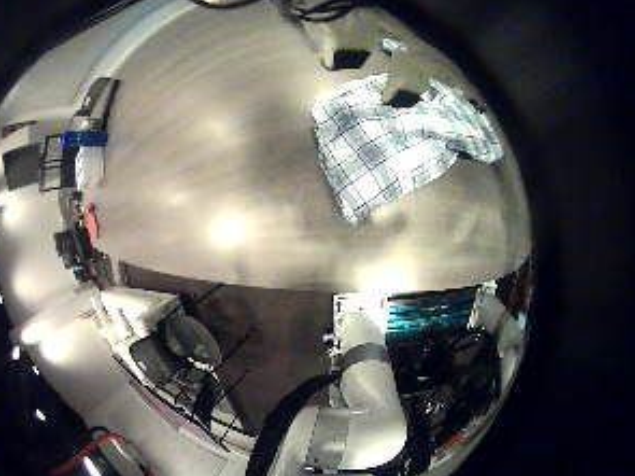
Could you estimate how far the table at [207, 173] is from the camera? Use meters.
The depth is 0.265 m.

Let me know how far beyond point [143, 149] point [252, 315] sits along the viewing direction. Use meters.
Just about 0.918 m.

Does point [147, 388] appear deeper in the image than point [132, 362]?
yep

